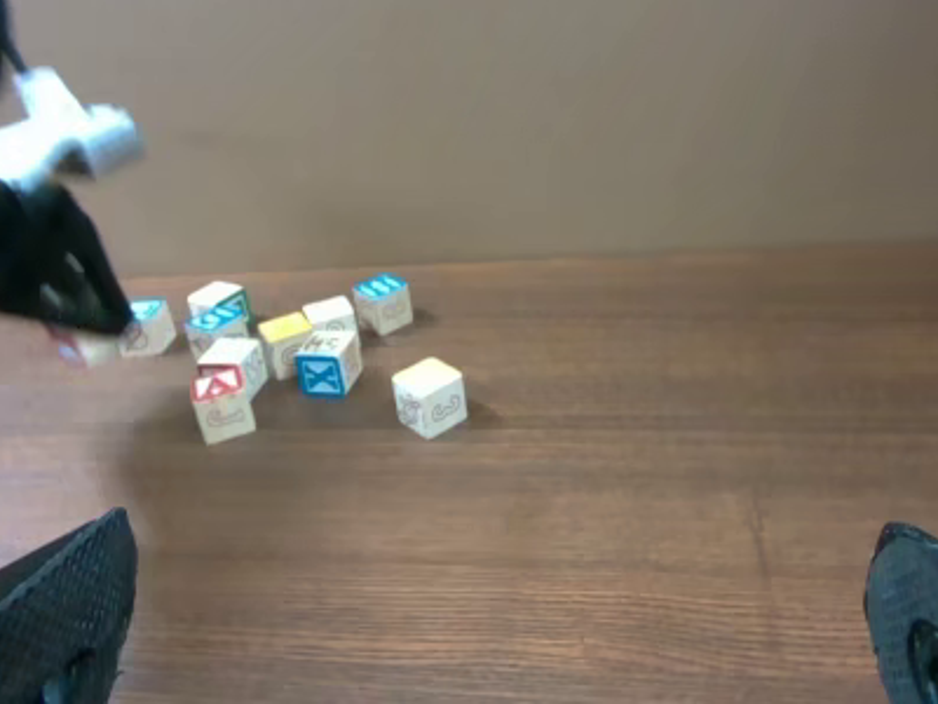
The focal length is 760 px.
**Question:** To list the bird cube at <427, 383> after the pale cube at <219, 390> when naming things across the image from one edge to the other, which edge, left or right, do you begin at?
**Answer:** Left.

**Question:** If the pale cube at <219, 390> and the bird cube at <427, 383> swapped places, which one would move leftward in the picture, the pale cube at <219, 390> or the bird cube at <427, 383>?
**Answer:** The bird cube.

